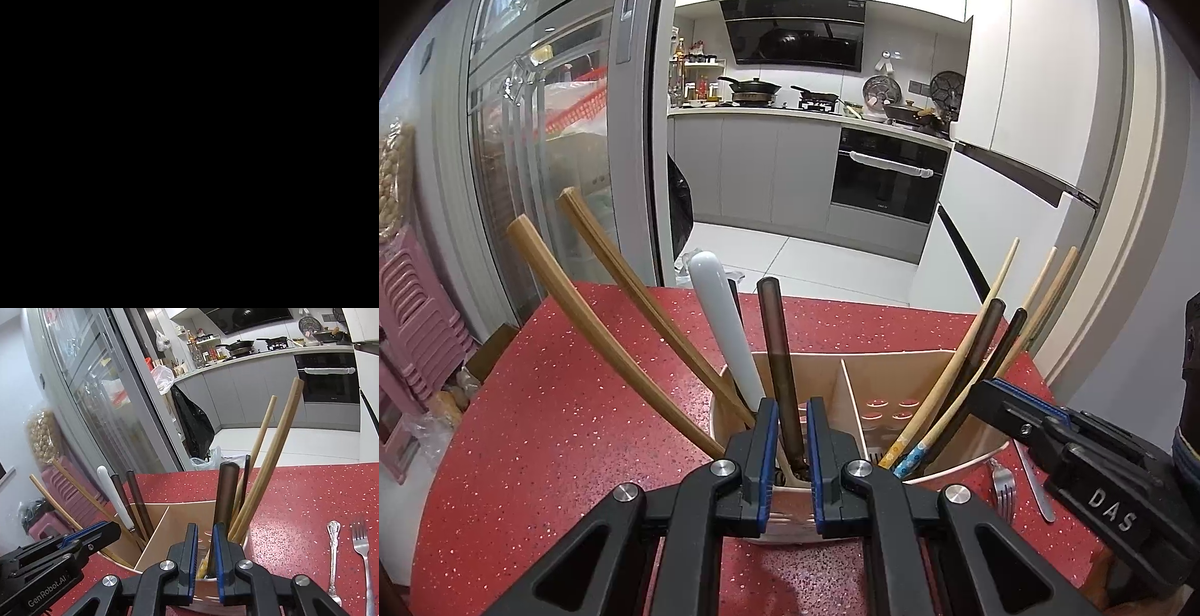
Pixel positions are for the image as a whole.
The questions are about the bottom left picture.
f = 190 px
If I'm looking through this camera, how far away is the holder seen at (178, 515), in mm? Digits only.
189
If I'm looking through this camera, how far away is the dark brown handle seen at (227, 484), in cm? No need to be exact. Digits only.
11
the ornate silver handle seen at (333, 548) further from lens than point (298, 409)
no
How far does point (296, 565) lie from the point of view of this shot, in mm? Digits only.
182
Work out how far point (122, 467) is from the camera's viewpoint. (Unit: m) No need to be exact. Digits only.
1.10
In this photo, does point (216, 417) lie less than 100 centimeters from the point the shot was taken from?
no
